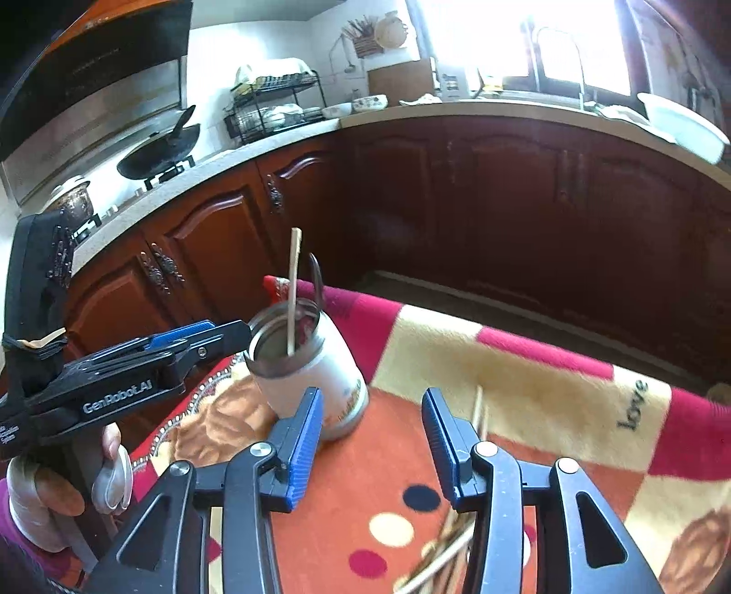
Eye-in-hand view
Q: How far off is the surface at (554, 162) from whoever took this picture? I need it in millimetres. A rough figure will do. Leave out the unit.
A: 547
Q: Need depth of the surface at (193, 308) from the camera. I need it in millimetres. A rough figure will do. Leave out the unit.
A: 694
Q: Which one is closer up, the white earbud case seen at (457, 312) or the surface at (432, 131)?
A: no white earbud case in view
